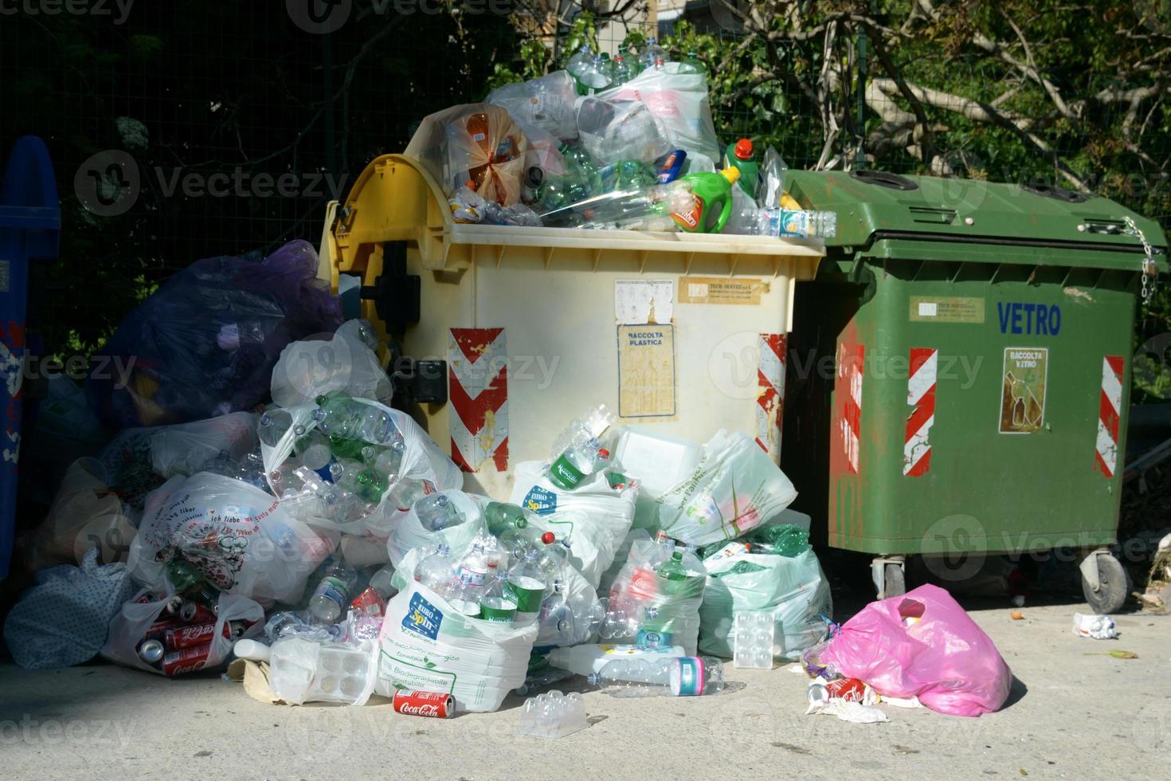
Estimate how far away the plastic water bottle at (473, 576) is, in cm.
331.4
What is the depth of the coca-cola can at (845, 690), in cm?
350.8
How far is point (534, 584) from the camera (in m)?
3.346
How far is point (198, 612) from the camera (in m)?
3.557
